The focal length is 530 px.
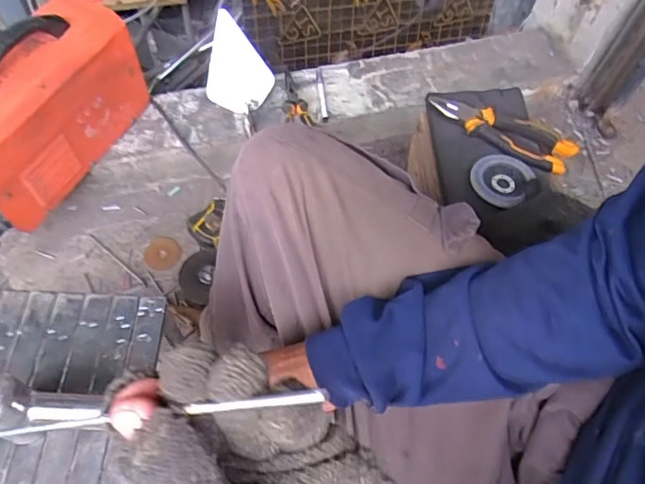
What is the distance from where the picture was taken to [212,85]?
928mm

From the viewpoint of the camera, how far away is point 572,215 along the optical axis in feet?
1.965

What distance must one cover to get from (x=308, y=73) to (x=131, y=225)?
0.443 m

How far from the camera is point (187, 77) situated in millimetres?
1272

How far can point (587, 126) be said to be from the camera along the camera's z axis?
3.598 ft

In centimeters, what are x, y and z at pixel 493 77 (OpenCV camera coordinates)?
(34.4, -33.5, 106.1)

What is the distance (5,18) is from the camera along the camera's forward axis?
0.983 meters

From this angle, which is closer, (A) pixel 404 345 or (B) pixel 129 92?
(A) pixel 404 345

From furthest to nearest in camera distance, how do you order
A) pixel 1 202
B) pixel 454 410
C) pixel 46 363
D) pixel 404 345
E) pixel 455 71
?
pixel 455 71
pixel 1 202
pixel 46 363
pixel 454 410
pixel 404 345

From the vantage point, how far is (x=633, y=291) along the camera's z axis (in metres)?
0.351

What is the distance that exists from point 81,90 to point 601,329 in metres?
0.739

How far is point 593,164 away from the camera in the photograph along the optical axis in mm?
1064

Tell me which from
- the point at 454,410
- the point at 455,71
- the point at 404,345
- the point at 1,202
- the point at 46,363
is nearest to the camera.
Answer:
the point at 404,345

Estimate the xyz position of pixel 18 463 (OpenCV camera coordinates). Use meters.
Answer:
(-0.239, 0.173, 0.419)

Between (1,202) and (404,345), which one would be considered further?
(1,202)

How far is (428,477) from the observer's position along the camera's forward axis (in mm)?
396

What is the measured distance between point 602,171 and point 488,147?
0.510m

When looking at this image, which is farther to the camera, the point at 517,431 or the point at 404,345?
the point at 517,431

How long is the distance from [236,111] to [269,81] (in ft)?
0.282

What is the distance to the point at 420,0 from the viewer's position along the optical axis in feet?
3.502

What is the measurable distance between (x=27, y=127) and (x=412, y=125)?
681mm

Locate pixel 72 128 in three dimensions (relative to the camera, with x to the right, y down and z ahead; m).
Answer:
(-0.387, -0.177, 0.795)

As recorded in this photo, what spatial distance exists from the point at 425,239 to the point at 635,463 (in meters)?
0.202
